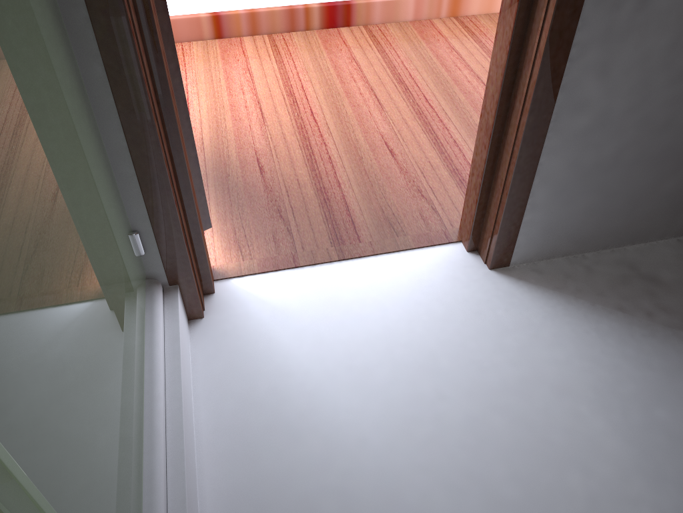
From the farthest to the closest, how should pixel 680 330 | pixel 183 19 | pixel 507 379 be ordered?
pixel 183 19 > pixel 680 330 > pixel 507 379

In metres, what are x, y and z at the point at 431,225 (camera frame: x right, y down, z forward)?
(0.26, -0.09, 1.69)

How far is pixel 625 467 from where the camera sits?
1.18m

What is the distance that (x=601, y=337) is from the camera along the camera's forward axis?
1.41 m

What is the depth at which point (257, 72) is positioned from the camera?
7.71 feet

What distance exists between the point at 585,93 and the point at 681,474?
79cm

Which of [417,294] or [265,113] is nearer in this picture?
[417,294]

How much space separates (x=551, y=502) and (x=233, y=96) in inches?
67.8

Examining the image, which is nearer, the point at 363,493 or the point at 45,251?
the point at 45,251

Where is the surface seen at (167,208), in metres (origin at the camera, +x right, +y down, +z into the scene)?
(-0.35, -0.10, 1.21)

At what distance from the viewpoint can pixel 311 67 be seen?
2.38 meters

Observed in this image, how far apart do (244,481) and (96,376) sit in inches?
19.0

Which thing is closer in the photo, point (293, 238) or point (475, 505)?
point (475, 505)

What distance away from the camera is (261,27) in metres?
2.57

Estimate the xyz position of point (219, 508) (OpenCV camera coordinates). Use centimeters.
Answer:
(-23, 48, 112)

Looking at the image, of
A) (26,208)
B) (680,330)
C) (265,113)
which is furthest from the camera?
(265,113)

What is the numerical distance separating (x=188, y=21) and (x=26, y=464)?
231 cm

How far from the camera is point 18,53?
0.68 meters

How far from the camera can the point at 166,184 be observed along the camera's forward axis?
117cm

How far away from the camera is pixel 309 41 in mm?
2556

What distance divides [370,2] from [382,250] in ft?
4.83

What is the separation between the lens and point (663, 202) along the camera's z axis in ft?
5.07

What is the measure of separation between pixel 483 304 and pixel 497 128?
434 millimetres
